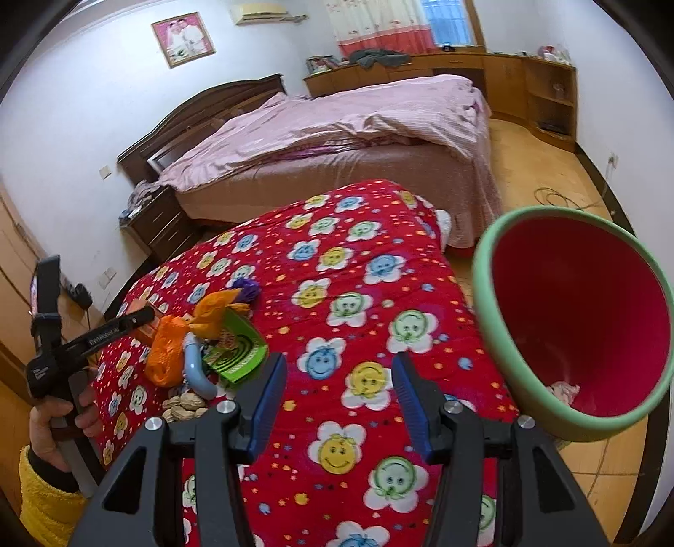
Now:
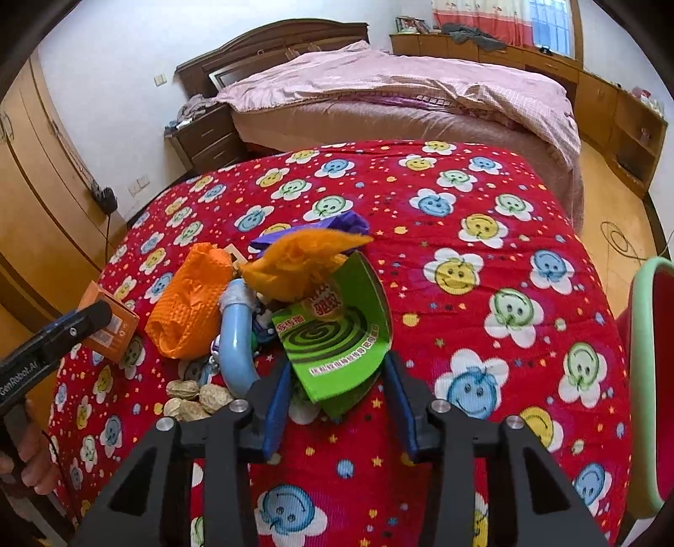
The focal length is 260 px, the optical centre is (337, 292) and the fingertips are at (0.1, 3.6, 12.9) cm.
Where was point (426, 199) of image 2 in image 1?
[299, 250]
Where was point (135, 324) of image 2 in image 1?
[135, 379]
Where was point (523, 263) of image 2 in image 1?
[360, 271]
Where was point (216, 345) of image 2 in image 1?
[184, 370]
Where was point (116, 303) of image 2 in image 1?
[118, 371]
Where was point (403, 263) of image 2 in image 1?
[280, 298]
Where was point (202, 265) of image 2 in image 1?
[168, 328]
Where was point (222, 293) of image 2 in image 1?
[183, 341]
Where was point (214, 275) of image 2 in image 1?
[176, 332]
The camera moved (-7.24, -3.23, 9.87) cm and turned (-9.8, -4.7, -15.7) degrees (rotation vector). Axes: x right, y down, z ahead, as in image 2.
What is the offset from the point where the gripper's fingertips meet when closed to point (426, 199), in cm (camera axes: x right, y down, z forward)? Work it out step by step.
Same point in image 1: (299, 250)
Lens distortion: too large to triangulate
Depth ≈ 19.6 cm
Right of the camera ≈ 7.3 cm
Down from the camera ≈ -7.7 cm
Offset = (right, down, depth) - fingertips = (7.3, -7.7, 19.6) - (0.1, 3.6, 12.9) = (7.2, -11.3, 6.7) cm
Would the fingertips close on that exact spot? no
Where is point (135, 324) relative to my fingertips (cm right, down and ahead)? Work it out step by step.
Same point in image 1: (135, 379)
Lens distortion: large, but it mostly cancels out here
With the camera's turn undone = (135, 379) rotated by (9.8, 4.7, 15.7) degrees = (162, 279)
Disparity in y = 279 - 324 = -45 px
Pixels from centre = 279 - 292 = -13 px
Depth = (focal length * move down - pixels from centre * move ahead) / disparity = (260 * (-3.23) - (-13) * 9.87) / (-45) = (-839.8 - (-128.31)) / (-45) = -711.49 / (-45) = 15.8 cm
Right of the camera ≈ -16.1 cm
Down from the camera ≈ 2.5 cm
Offset = (right, down, depth) - fingertips = (-16.1, 2.5, 15.8) - (0.1, 3.6, 12.9) = (-16.2, -1.1, 2.9) cm
Would the fingertips close on that exact spot? no
